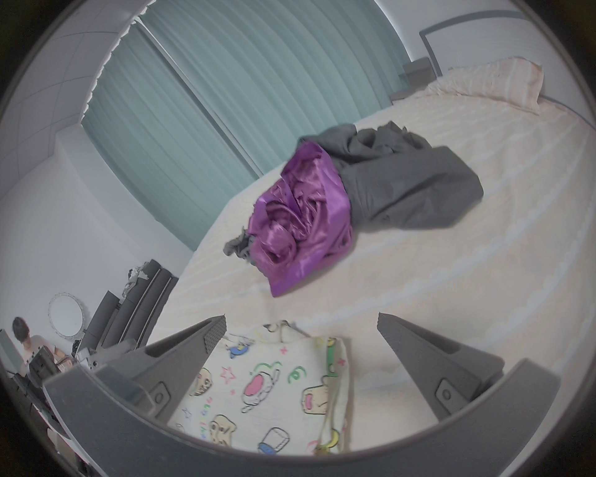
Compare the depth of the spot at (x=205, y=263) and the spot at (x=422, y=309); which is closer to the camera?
The spot at (x=422, y=309)

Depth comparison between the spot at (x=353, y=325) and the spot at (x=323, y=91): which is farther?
The spot at (x=323, y=91)

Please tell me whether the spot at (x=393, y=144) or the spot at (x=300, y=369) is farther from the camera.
The spot at (x=393, y=144)

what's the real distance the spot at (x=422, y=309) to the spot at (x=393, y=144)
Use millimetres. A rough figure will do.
272 mm

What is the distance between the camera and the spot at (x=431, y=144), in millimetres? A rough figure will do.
267 mm

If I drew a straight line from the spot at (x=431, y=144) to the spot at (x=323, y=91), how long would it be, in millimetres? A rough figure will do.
1215 mm

